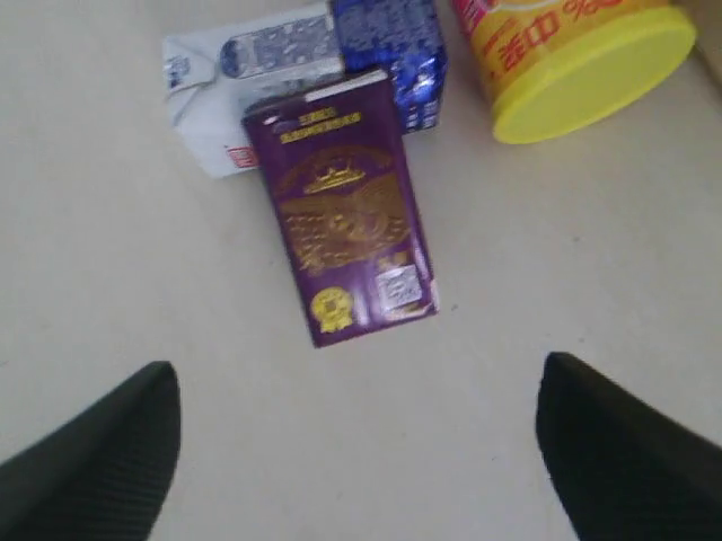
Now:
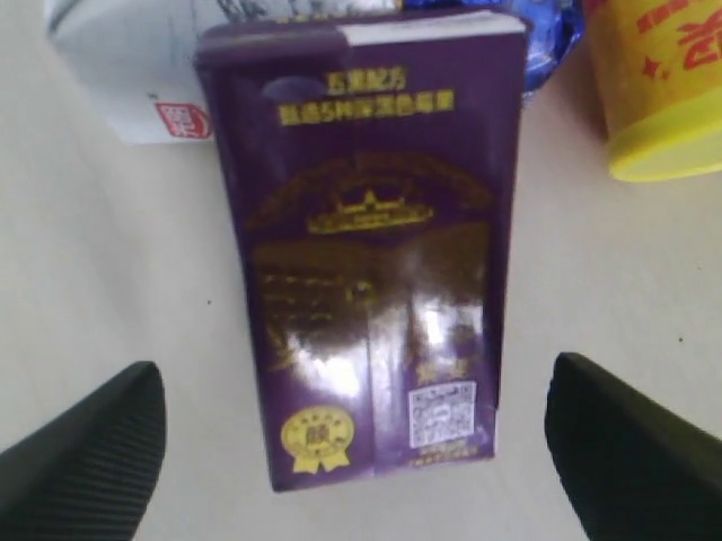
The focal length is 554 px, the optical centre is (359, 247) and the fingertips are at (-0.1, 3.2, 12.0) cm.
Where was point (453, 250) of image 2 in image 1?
[381, 190]
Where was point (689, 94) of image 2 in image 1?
[509, 83]
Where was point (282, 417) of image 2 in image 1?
[310, 297]
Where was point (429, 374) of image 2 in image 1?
[386, 263]
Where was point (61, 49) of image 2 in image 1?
[176, 130]
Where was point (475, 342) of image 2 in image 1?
[407, 240]
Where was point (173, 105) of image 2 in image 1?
[236, 149]
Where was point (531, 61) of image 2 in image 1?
[423, 86]
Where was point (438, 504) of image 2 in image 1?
[415, 350]
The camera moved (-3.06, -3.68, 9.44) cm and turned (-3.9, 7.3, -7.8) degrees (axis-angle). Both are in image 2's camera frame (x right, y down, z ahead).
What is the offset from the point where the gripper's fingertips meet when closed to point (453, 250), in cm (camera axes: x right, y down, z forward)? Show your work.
Match in image 1: (381, 190)
Lens distortion: small
Corrected for the turn = (381, 190) rotated by (3.9, -7.3, 7.8) degrees = (321, 150)
Shift in x = 321 − 453 = -132 px
Pixels from centre = 321 − 359 = -38 px
Depth = (focal length × move right − pixels from centre × move ahead) ÷ shift = (554 × (-3.06) − (-38) × 9.44) ÷ (-132) = (-1695.24 − (-358.72)) ÷ (-132) = -1336.52 ÷ (-132) = 10.1 cm
Right of the camera = (x − centre x) × depth ÷ focal length = (453 − 359) × 10.1 ÷ 554 = 1.7 cm
Down from the camera = (y − centre y) × depth ÷ focal length = (250 − 247) × 10.1 ÷ 554 = 0.1 cm
From the fingertips = (right, down, depth) − fingertips = (1.7, 0.1, 10.1) − (-0.1, 3.2, 12.0) = (1.8, -3.1, -1.9) cm
Would closing now pinch that exact spot? no
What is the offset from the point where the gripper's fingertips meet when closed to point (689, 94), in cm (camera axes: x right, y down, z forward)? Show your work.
Match in image 1: (509, 83)
Lens distortion: small
Corrected for the turn = (509, 83) rotated by (3.9, -7.3, 7.8) degrees = (461, 64)
Shift in x = 461 − 689 = -228 px
Pixels from centre = 461 − 359 = 102 px
Depth = (focal length × move right − pixels from centre × move ahead) ÷ shift = (554 × (-3.06) − 102 × 9.44) ÷ (-228) = (-1695.24 − 962.88) ÷ (-228) = -2658.12 ÷ (-228) = 11.7 cm
Right of the camera = (x − centre x) × depth ÷ focal length = (689 − 359) × 11.7 ÷ 554 = 7.0 cm
Down from the camera = (y − centre y) × depth ÷ focal length = (94 − 247) × 11.7 ÷ 554 = -3.2 cm
From the fingertips = (right, down, depth) − fingertips = (7.0, -3.2, 11.7) − (-0.1, 3.2, 12.0) = (7.1, -6.4, -0.3) cm
Would closing now pinch that exact spot? no
